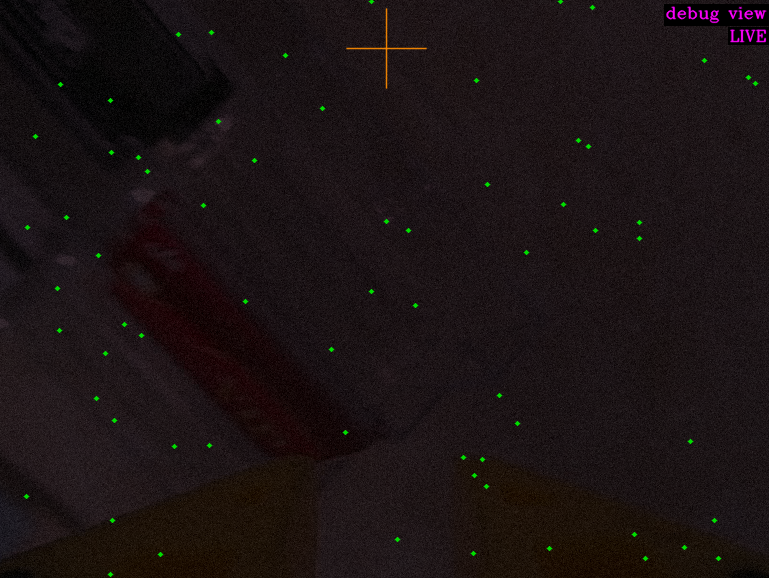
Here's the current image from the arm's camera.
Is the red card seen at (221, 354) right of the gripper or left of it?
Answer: left
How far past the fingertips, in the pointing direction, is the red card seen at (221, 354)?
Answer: approximately 4.2 inches
